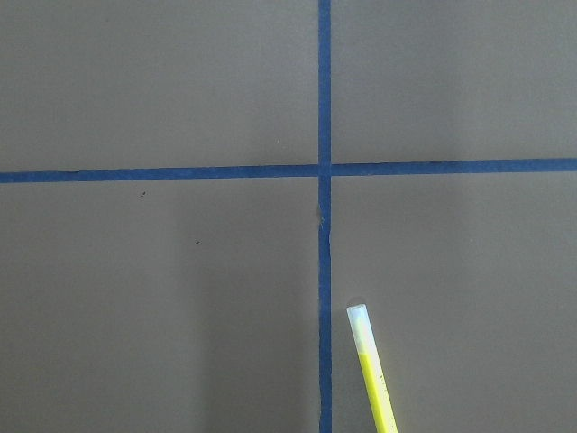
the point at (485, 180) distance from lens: 0.331 m.
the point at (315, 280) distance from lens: 0.346 m.
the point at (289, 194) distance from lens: 0.350 m.
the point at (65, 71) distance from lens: 0.379 m.
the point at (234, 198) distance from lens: 0.356 m.
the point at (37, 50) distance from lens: 0.383 m.
